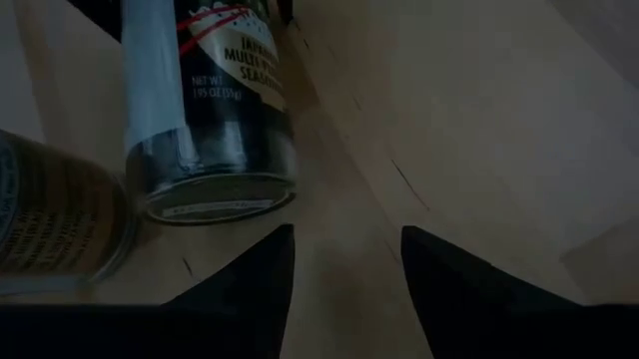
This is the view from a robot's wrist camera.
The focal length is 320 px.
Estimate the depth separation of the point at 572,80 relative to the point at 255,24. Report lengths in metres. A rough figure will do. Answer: 0.02
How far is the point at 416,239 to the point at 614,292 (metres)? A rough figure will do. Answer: 0.09
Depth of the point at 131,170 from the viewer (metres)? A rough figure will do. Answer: 0.10
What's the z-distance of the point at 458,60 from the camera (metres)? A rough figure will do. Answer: 0.15
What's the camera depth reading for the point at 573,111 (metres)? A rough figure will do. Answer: 0.13
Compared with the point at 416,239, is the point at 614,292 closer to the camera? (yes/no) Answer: no
